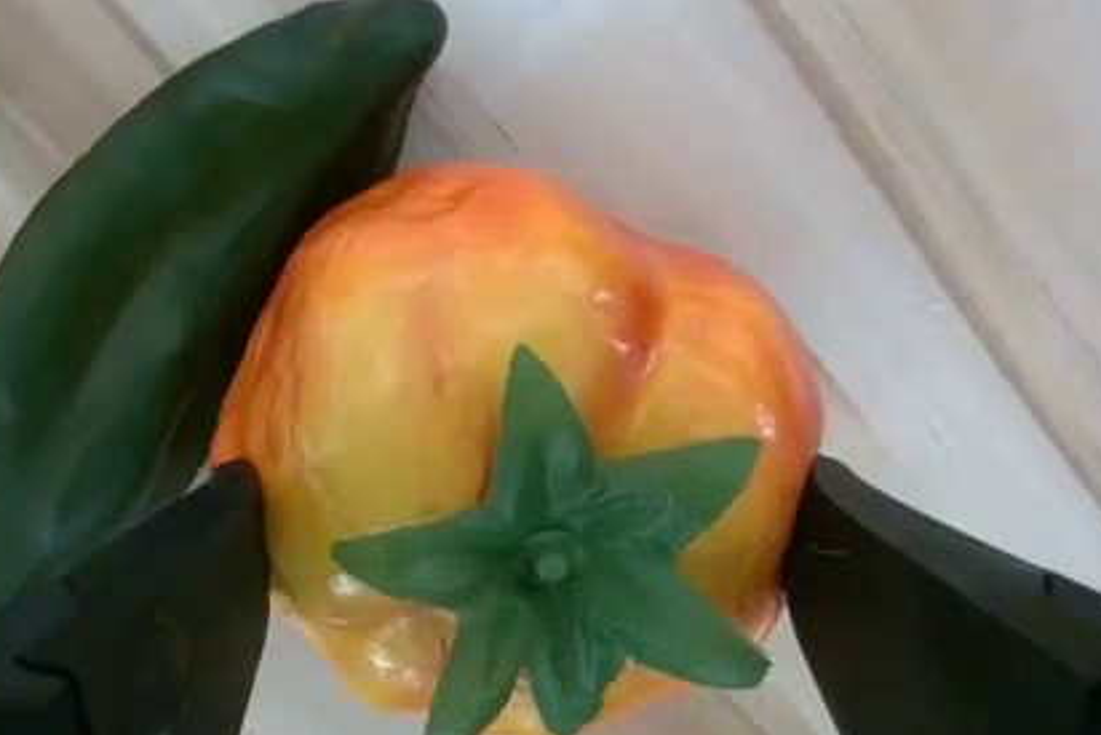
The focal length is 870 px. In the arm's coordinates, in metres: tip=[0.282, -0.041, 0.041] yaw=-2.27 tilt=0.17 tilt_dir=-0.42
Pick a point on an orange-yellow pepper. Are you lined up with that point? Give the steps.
Orange-yellow pepper: at (487, 404)
Going straight down, the gripper lands at: (533, 502)
Gap right in the picture ≈ -0.006 m
Gap up in the picture ≈ 0.017 m
Picture right, in the arm's axes = (cos(yaw), sin(yaw)) = (cos(-2.27), sin(-2.27)) = (-0.644, -0.765)
Picture up, in the arm's axes = (-sin(yaw), cos(yaw)) = (0.765, -0.644)
Move = gap right × picture right + gap up × picture up = -0.006 × (-0.644, -0.765) + 0.017 × (0.765, -0.644) = (0.017, -0.006) m
Goal = tip + move = (0.282, -0.041) + (0.017, -0.006) = (0.299, -0.047) m
Distance to move = √(0.017² + (-0.006)²) = 0.018 m
Lined up (within 0.02 m)? 0.018 < 0.02, so yes
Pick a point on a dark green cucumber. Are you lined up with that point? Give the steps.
Dark green cucumber: at (113, 351)
Going straight down, the gripper lands at: (533, 502)
Gap right in the picture ≈ -0.063 m
Gap up in the picture ≈ 0.015 m
Picture right, in the arm's axes = (cos(yaw), sin(yaw)) = (cos(-2.27), sin(-2.27)) = (-0.644, -0.765)
Picture up, in the arm's axes = (-sin(yaw), cos(yaw)) = (0.765, -0.644)
Move = gap right × picture right + gap up × picture up = -0.063 × (-0.644, -0.765) + 0.015 × (0.765, -0.644) = (0.052, 0.039) m
Goal = tip + move = (0.282, -0.041) + (0.052, 0.039) = (0.334, -0.002) m
Distance to move = √(0.052² + 0.039²) = 0.065 m
Lined up (within 0.02 m)? 0.065 ≥ 0.02, so no
